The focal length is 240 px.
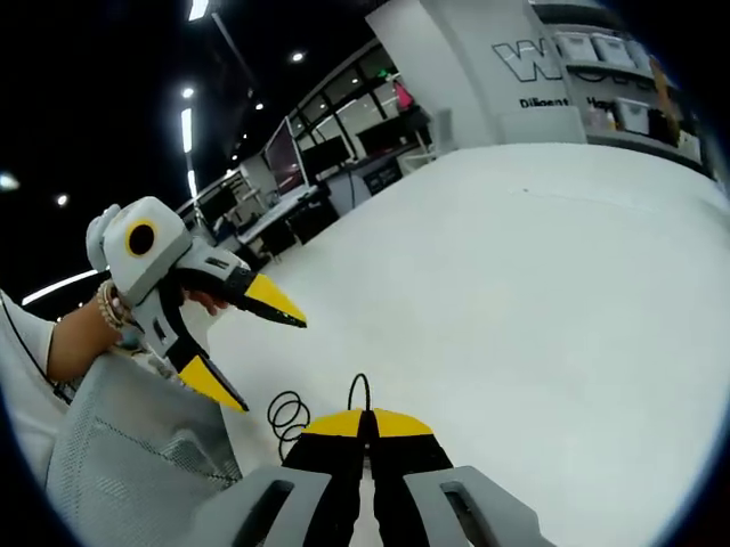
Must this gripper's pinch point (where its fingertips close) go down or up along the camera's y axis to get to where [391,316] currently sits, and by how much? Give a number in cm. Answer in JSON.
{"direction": "up", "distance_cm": 3.2}

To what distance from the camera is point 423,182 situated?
0.626 metres

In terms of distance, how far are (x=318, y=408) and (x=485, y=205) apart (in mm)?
394

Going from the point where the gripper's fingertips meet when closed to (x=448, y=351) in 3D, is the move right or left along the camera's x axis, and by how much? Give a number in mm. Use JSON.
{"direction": "right", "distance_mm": 64}

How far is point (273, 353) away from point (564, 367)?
1.031 ft

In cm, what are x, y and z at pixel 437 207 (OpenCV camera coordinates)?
(13.4, -15.6, 43.8)

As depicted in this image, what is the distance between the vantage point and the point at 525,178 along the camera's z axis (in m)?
0.402

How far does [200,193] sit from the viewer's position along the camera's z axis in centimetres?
402.9

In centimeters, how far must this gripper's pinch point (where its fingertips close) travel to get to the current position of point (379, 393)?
6.5

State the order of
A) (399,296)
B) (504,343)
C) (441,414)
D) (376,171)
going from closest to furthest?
(441,414) < (504,343) < (399,296) < (376,171)

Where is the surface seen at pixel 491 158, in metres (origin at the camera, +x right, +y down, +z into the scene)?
(0.385, -0.407, 0.609)

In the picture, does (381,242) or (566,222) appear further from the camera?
(381,242)

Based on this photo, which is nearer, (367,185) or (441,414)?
(441,414)

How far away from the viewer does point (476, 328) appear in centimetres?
19.5

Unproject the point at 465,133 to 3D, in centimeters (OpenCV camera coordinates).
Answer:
(83.1, -131.8, 162.8)

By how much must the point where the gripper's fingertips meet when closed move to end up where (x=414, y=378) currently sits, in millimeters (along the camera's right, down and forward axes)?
(33, 12, 58)

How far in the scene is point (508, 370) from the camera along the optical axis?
15.1 centimetres

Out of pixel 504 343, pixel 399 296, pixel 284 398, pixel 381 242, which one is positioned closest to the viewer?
pixel 504 343

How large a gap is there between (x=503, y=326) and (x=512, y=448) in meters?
0.105

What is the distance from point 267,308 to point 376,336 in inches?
4.94

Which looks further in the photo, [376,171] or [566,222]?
[376,171]

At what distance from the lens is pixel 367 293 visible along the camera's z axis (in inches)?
12.07

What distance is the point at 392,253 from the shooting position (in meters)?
0.364

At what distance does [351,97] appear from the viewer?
2.855 metres

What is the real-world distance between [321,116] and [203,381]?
14.851 ft

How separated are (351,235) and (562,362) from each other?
449 millimetres

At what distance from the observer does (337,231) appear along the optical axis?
57.4 cm
